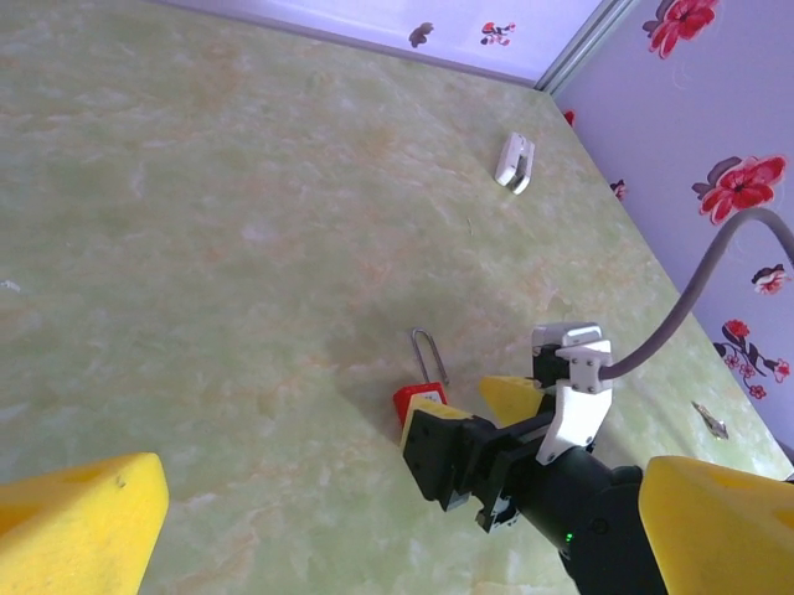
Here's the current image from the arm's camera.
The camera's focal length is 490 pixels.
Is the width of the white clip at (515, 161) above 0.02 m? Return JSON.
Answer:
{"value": true}
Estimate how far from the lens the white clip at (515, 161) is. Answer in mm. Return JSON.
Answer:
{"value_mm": 648}
